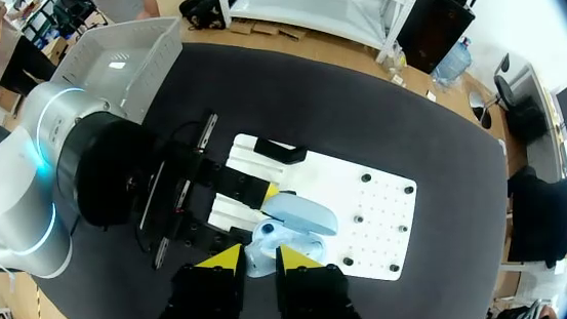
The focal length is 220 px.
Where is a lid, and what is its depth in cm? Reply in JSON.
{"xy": [301, 214], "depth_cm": 12.1}
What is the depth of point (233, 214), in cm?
28.4
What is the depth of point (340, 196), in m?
0.288
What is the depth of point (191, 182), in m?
0.145
